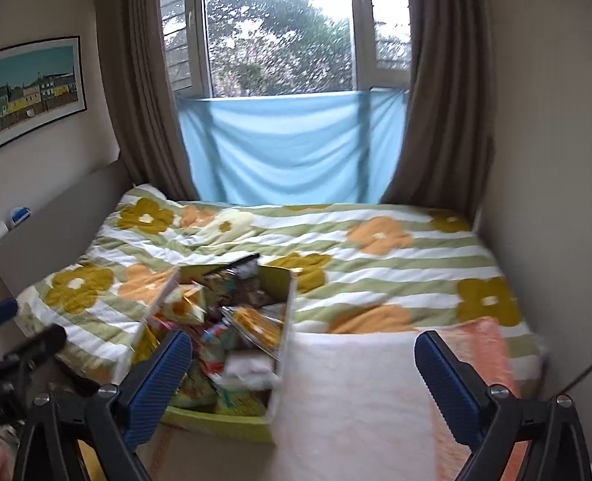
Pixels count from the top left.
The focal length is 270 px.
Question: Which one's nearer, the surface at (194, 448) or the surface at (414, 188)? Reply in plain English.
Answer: the surface at (194, 448)

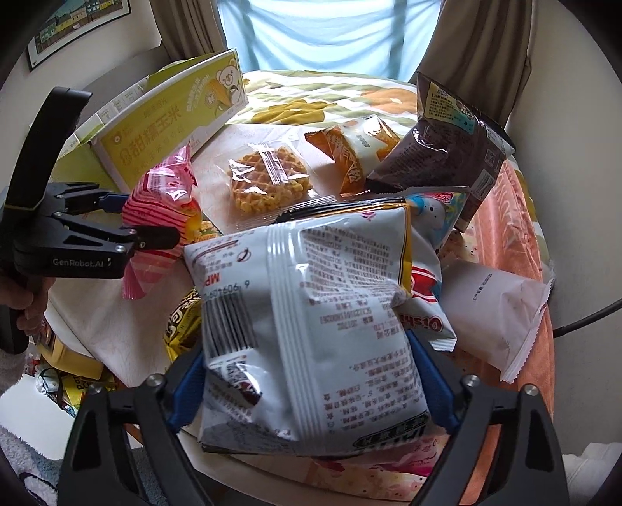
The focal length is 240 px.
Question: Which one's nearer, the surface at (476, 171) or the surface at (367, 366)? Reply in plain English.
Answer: the surface at (367, 366)

